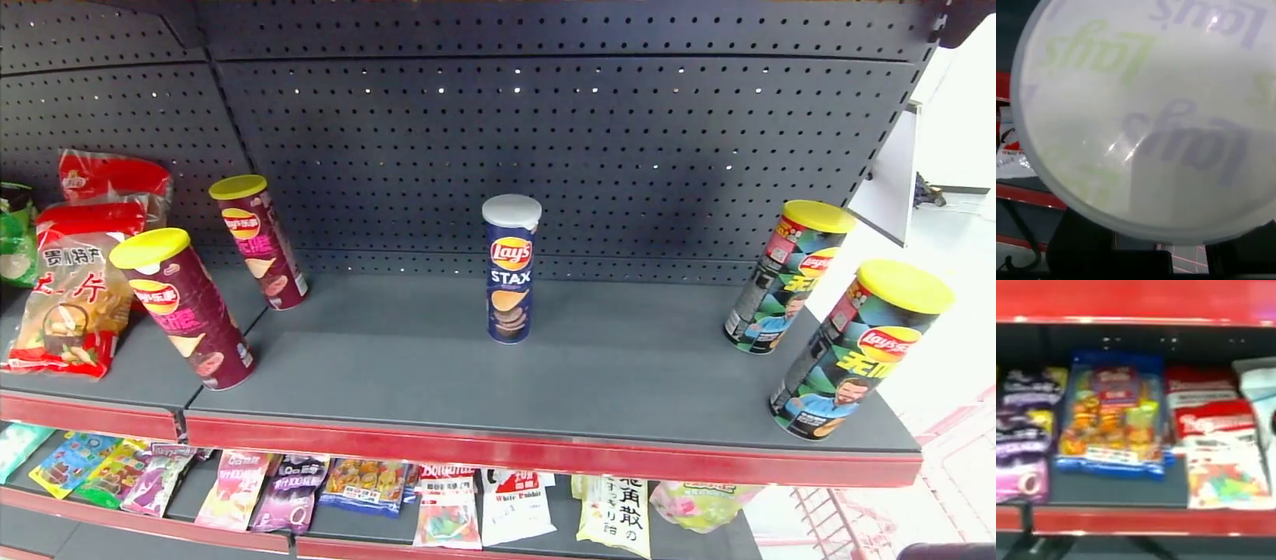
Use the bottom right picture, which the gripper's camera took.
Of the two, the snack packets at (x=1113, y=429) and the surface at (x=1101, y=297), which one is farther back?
snack packets at (x=1113, y=429)

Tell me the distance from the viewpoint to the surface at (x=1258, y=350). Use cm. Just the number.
82.1

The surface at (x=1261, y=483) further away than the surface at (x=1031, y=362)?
no

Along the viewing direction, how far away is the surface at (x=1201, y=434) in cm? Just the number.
69.8

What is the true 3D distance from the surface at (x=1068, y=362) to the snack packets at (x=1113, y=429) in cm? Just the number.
17.6

